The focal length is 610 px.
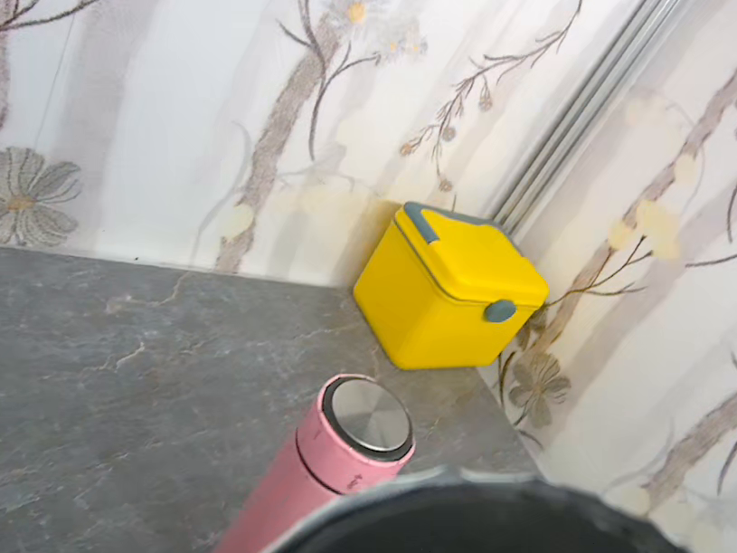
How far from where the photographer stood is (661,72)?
777 millimetres

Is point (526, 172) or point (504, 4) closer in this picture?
point (504, 4)

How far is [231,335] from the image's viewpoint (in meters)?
0.689

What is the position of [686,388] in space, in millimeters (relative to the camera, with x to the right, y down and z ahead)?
(409, 135, 713)

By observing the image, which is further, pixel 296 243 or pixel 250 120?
pixel 296 243

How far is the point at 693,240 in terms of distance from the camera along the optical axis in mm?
723

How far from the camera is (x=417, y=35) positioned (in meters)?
0.702

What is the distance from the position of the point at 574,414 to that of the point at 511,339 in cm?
15.2

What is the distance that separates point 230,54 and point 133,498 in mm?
389

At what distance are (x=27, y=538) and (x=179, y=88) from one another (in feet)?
1.263

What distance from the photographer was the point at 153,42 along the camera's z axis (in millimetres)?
601

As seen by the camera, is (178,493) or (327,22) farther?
(327,22)

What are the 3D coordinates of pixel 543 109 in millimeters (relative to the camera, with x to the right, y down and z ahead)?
(260, -228, 855)

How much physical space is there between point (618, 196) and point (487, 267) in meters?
0.218

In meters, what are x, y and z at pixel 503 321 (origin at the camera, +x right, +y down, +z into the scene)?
(0.193, 0.059, 0.825)

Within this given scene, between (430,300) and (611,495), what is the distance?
36.0 cm

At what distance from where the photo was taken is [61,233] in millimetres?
675

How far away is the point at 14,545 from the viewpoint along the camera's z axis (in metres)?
0.440

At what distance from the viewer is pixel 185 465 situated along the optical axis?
1.783 feet

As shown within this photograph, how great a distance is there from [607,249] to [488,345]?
0.213 meters

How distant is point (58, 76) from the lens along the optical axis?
23.17 inches

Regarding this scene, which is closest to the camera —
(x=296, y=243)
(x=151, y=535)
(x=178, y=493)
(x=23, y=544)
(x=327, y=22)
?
(x=23, y=544)

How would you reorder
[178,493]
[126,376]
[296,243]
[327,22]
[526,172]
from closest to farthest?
[178,493], [126,376], [327,22], [296,243], [526,172]
